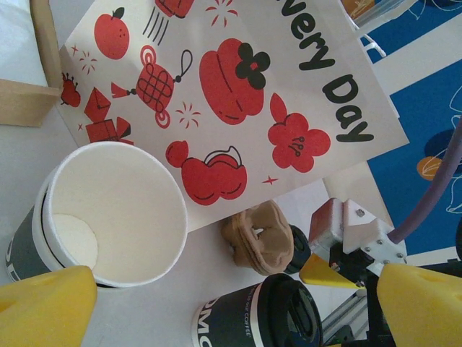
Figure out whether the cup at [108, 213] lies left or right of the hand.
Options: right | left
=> left
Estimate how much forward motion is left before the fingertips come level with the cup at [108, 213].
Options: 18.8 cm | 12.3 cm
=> 12.3 cm
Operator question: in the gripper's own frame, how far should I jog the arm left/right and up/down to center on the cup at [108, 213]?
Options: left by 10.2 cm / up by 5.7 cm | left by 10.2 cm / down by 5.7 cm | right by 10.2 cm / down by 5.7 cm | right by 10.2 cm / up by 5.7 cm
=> left by 10.2 cm / down by 5.7 cm
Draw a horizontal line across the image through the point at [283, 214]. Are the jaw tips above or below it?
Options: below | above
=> below
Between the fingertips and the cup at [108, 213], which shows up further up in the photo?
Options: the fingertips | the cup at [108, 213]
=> the cup at [108, 213]
